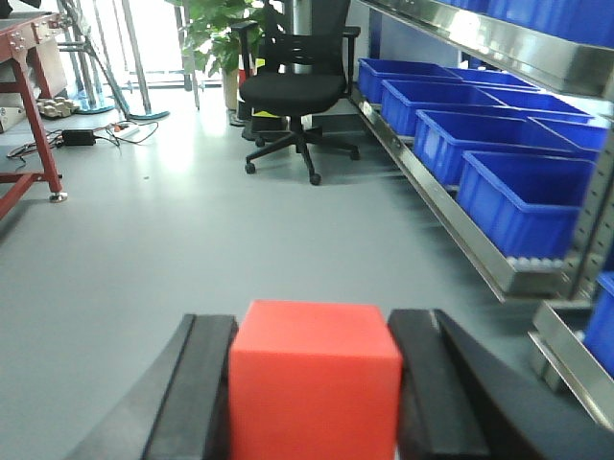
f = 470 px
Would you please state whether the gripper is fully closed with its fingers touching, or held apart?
Held apart, around an object
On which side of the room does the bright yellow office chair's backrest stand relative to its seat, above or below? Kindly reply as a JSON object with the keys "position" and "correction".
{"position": "above", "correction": "The office chair is black, not bright yellow."}
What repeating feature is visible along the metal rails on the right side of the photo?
Rows of small, pale, roller-like shapes
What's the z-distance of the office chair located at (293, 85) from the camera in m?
2.40 m.
